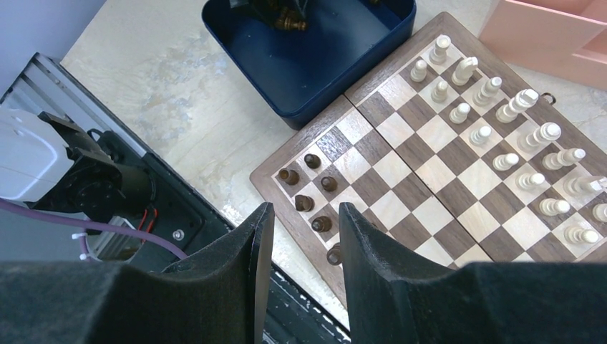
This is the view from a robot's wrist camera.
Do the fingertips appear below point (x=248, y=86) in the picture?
Yes.
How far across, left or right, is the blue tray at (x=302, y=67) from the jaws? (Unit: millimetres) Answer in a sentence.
It comes to 7 mm left.
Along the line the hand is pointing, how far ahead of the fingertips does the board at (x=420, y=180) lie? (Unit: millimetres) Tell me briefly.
114 mm ahead.
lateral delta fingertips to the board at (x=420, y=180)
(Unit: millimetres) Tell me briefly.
From here, 115 mm right.
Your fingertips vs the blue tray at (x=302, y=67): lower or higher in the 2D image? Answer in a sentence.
The fingertips are lower in the 2D image.
